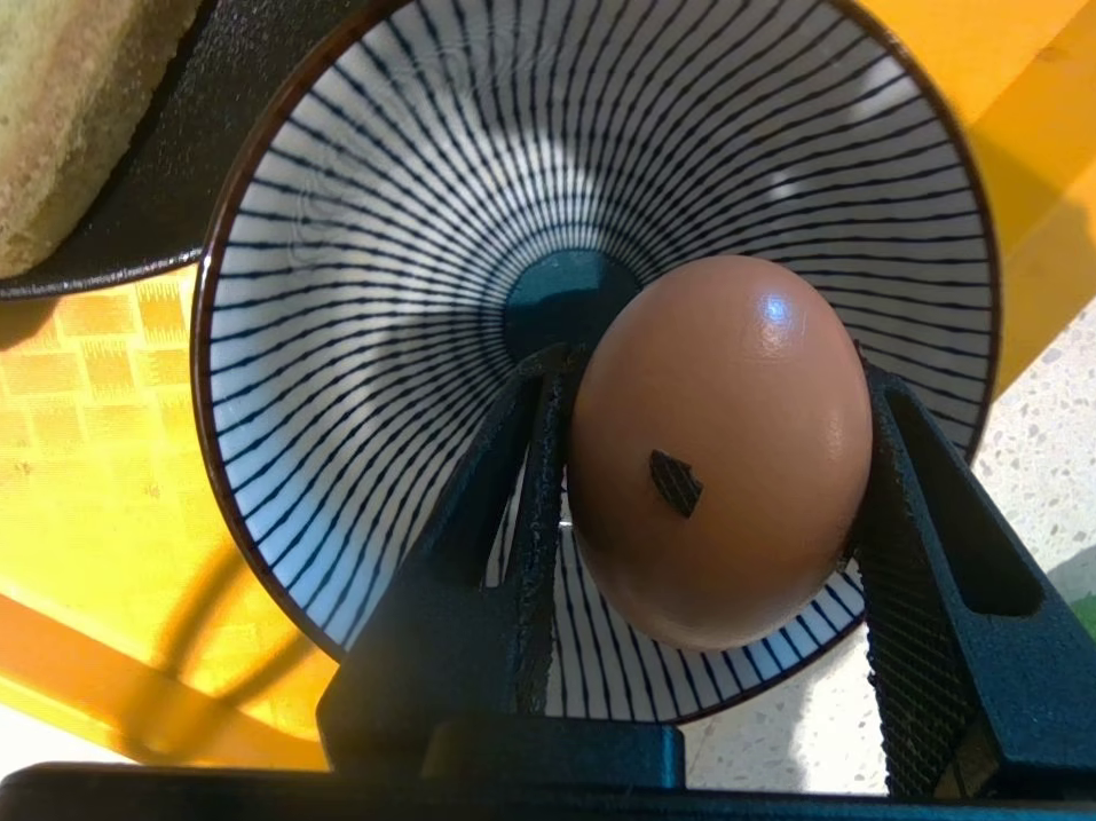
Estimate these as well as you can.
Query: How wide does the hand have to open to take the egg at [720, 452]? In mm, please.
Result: 40mm.
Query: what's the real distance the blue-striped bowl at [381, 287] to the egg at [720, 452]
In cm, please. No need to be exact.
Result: 6cm.
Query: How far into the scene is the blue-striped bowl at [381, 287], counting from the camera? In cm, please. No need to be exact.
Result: 11cm.
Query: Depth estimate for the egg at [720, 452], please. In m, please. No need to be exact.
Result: 0.09m.
